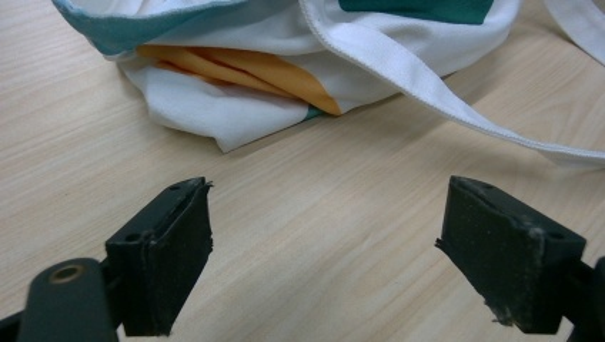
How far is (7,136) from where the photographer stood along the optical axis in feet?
0.535

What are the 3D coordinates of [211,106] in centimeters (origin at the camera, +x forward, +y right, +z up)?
(15.6, -4.6, 3.3)

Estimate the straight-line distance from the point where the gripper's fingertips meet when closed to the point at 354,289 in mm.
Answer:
49

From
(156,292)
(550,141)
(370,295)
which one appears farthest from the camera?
(550,141)

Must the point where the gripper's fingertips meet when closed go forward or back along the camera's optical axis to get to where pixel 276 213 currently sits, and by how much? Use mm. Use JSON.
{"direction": "forward", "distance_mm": 37}

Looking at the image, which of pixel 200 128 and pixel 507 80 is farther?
pixel 507 80

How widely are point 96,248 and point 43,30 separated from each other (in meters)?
0.184

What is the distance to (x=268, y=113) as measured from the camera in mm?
168

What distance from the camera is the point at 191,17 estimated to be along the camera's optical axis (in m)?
0.140

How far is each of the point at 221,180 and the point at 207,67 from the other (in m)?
0.061

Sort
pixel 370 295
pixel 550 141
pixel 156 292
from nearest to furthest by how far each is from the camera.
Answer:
pixel 156 292, pixel 370 295, pixel 550 141

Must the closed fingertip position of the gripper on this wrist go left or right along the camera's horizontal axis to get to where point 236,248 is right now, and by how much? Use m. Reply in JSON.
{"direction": "left", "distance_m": 0.039}

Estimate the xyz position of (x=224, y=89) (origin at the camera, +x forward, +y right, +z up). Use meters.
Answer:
(0.168, -0.042, 0.045)

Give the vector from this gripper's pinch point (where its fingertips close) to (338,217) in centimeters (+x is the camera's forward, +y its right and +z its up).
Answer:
(3.9, 0.8, -1.5)

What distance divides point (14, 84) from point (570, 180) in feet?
1.099

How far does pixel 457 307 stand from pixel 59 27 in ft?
1.000

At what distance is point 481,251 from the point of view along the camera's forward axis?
0.078 m

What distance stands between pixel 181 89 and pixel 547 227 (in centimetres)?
15.5

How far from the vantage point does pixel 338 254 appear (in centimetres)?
14.2

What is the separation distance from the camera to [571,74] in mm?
246

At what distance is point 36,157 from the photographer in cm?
15.7

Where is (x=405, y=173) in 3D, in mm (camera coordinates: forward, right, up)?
(172, 57, -1)

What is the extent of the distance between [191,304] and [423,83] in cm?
14.4

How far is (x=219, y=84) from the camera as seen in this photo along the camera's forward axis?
0.169 metres

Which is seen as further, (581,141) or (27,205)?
(581,141)

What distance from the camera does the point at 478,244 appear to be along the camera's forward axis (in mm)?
78
